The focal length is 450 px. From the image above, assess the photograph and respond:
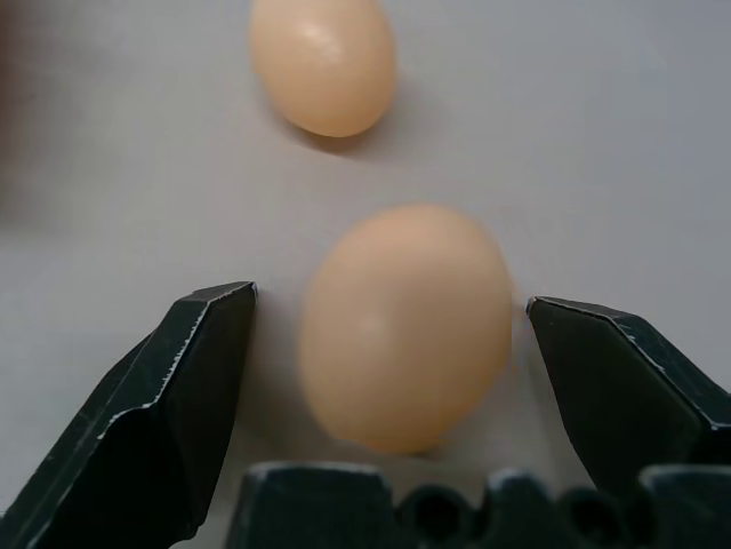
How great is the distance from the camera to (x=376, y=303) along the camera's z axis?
0.244ft

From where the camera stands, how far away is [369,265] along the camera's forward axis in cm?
7.8

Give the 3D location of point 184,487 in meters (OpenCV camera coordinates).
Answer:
(-0.025, 0.030, 0.062)

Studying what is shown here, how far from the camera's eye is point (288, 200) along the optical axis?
0.12 meters

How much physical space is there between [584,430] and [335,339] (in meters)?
0.05

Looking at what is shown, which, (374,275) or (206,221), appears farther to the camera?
(206,221)

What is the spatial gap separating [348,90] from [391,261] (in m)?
0.07

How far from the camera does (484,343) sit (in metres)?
0.08

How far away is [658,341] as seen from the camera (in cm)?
6.9

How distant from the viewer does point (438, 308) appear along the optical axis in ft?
0.25

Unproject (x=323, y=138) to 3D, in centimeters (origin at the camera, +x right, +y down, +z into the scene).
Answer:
(-1.1, -4.1, 13.7)

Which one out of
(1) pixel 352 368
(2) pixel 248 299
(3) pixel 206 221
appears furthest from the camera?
(3) pixel 206 221

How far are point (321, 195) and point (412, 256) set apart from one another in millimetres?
55

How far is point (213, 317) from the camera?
7.3 cm

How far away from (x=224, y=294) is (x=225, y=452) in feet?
0.09

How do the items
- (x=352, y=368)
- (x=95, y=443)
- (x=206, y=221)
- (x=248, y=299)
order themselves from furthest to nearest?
(x=206, y=221) > (x=248, y=299) > (x=352, y=368) > (x=95, y=443)

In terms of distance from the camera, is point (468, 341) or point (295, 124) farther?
point (295, 124)

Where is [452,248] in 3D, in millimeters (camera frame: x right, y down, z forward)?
(17, -4, 81)

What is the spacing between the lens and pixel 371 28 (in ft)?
0.39

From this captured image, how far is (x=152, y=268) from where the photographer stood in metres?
0.11

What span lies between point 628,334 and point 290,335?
0.07 m

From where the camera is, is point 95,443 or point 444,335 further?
point 444,335
